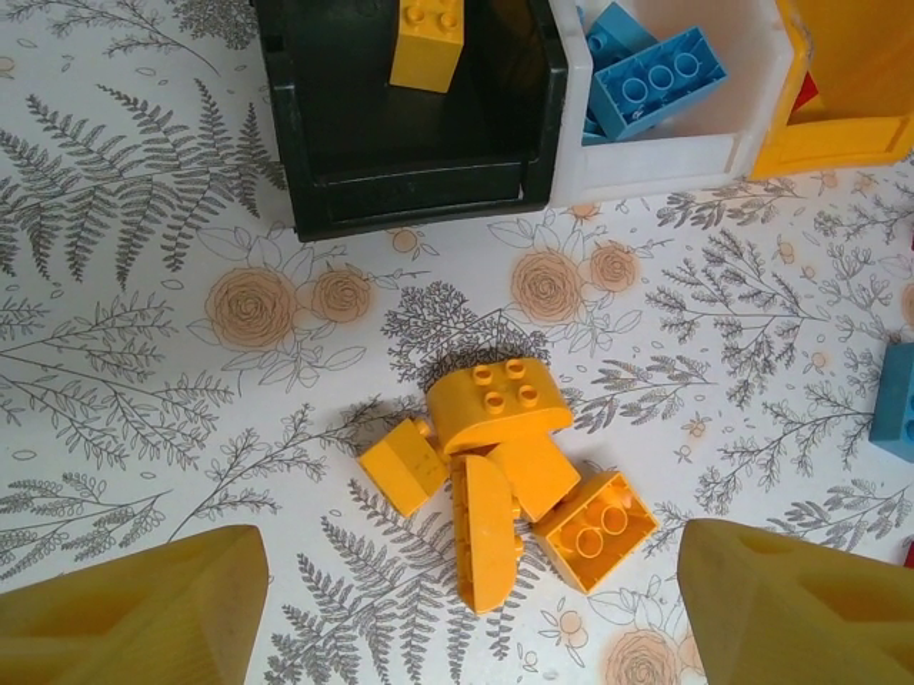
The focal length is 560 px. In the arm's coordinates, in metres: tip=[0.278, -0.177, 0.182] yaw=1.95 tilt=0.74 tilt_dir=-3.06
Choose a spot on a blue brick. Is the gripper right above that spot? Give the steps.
Blue brick: pixel (893, 417)
Where the gripper would land: (377, 510)
Error right in the image ≈ 0.291 m
Error up in the image ≈ 0.043 m
Image right, in the arm's axes = (cos(yaw), sin(yaw)) = (cos(1.95), sin(1.95)) = (-0.370, 0.929)
Image up, in the arm's axes = (-sin(yaw), cos(yaw)) = (-0.929, -0.370)
Move = error right · image right + error up · image up = 0.291 · (-0.370, 0.929) + 0.043 · (-0.929, -0.370) = (-0.148, 0.254) m
Goal = tip + move = (0.278, -0.177) + (-0.148, 0.254) = (0.130, 0.077) m
Length of the move = √((-0.148)² + 0.254²) = 0.294 m
Lined up (within 0.02 m)? 0.294 ≥ 0.02, so no
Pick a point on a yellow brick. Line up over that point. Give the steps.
Yellow brick: pixel (430, 34)
Where the gripper would land: (377, 510)
Error right in the image ≈ 0.016 m
Error up in the image ≈ 0.220 m
Image right, in the arm's axes = (cos(yaw), sin(yaw)) = (cos(1.95), sin(1.95)) = (-0.370, 0.929)
Image up, in the arm's axes = (-sin(yaw), cos(yaw)) = (-0.929, -0.370)
Move = error right · image right + error up · image up = 0.016 · (-0.370, 0.929) + 0.220 · (-0.929, -0.370) = (-0.210, -0.067) m
Goal = tip + move = (0.278, -0.177) + (-0.210, -0.067) = (0.068, -0.244) m
Length of the move = √((-0.210)² + (-0.067)²) = 0.220 m
Lined up before moving (within 0.02 m)? 0.220 ≥ 0.02, so no
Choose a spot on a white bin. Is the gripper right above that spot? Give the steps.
White bin: pixel (703, 149)
Where the gripper would land: (377, 510)
Error right in the image ≈ 0.158 m
Error up in the image ≈ 0.176 m
Image right, in the arm's axes = (cos(yaw), sin(yaw)) = (cos(1.95), sin(1.95)) = (-0.370, 0.929)
Image up, in the arm's axes = (-sin(yaw), cos(yaw)) = (-0.929, -0.370)
Move = error right · image right + error up · image up = 0.158 · (-0.370, 0.929) + 0.176 · (-0.929, -0.370) = (-0.222, 0.082) m
Goal = tip + move = (0.278, -0.177) + (-0.222, 0.082) = (0.056, -0.095) m
Length of the move = √((-0.222)² + 0.082²) = 0.237 m
Lined up (within 0.02 m)? 0.237 ≥ 0.02, so no
